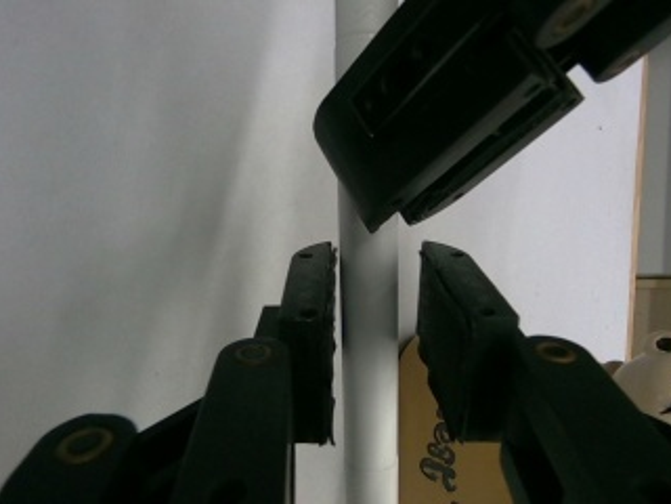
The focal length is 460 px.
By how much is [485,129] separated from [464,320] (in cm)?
3.0

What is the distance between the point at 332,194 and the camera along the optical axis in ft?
0.55

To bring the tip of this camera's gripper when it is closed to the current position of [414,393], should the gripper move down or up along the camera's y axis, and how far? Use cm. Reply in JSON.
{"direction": "down", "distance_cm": 4.4}

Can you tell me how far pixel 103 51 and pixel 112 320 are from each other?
0.07 meters

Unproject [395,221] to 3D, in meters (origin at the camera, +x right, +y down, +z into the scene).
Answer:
(0.011, -0.006, 0.084)

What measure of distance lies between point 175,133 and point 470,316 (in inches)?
3.83

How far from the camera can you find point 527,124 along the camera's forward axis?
3.17 inches

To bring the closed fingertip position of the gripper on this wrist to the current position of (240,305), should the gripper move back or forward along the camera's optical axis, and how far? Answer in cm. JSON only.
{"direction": "forward", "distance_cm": 2.7}

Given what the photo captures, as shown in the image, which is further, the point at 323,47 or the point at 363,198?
the point at 323,47

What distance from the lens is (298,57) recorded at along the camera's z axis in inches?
6.25

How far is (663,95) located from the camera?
1415 millimetres

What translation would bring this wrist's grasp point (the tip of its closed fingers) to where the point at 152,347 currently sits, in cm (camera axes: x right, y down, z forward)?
(-5.8, 1.7, 0.9)

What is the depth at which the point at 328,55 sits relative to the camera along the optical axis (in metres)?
0.17

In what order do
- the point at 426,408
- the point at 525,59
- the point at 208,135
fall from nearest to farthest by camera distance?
1. the point at 525,59
2. the point at 208,135
3. the point at 426,408

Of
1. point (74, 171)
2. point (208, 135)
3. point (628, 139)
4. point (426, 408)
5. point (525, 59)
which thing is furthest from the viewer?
point (628, 139)

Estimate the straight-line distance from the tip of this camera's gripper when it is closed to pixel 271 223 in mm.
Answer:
50

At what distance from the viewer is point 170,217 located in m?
0.13

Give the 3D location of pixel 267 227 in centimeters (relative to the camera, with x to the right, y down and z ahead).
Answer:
(-2.2, -0.8, 14.8)

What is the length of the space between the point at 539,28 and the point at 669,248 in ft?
5.11

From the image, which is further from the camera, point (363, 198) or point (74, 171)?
point (74, 171)

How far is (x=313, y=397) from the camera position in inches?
2.88

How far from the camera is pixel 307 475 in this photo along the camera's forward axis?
0.15 m

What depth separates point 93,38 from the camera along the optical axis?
0.11 m

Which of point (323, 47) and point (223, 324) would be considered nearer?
point (223, 324)

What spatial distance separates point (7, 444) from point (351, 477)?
0.248ft

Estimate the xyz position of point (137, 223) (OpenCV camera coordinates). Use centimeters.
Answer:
(-5.2, -0.7, 12.0)

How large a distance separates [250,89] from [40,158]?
0.07m
